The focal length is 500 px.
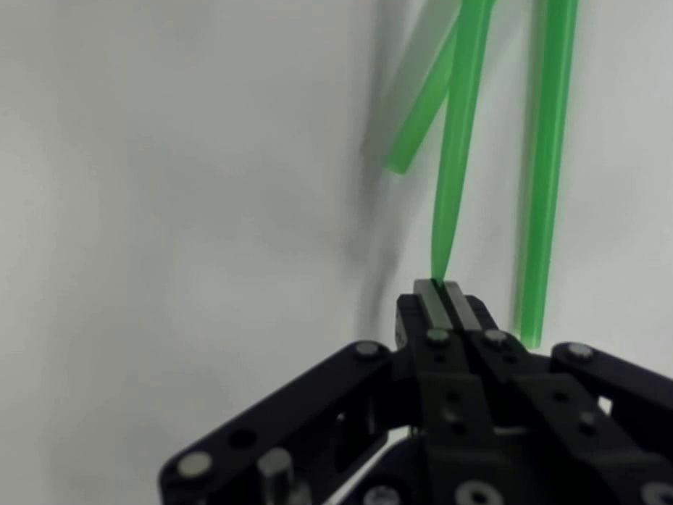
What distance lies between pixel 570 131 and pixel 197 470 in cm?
14.6

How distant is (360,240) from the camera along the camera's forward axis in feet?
0.614

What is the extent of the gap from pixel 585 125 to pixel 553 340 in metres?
0.086

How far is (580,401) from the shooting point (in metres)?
0.094

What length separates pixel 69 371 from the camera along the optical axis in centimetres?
23.8

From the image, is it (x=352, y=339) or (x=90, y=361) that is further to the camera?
(x=90, y=361)

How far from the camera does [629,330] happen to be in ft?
0.633

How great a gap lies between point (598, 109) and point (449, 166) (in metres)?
0.050

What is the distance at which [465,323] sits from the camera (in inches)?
5.35

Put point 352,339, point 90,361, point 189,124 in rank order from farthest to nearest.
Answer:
point 90,361 > point 352,339 > point 189,124

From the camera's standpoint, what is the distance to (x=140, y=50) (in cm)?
16.3

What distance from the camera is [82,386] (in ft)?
0.793

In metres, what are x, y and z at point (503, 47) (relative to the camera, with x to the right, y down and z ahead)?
(0.050, -0.062, 0.149)

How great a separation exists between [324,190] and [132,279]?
92 millimetres

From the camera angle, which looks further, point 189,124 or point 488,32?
point 189,124

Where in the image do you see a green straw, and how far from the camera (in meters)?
[459,131], 0.153 meters

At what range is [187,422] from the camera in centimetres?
24.5

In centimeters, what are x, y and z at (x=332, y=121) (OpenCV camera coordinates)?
(-0.1, -4.4, 16.7)
